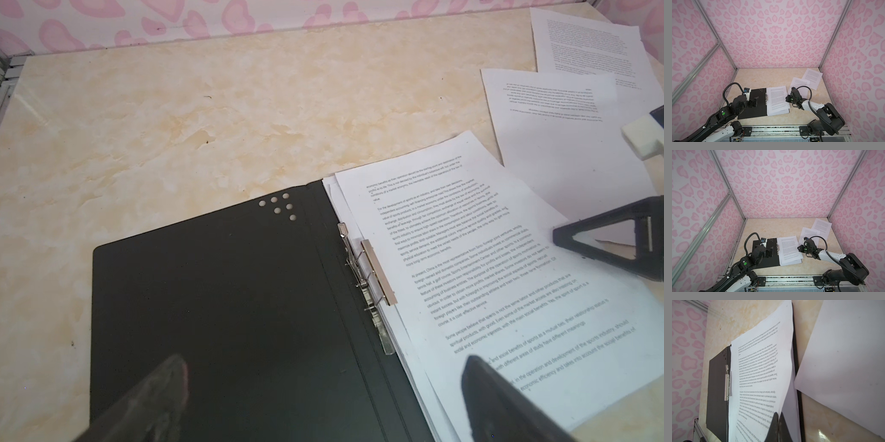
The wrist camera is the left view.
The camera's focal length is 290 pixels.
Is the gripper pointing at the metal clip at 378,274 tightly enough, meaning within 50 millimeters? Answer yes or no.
no
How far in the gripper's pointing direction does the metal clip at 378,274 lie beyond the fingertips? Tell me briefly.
The axial distance from the jaws to the metal clip at 378,274 is 17.3 centimeters.
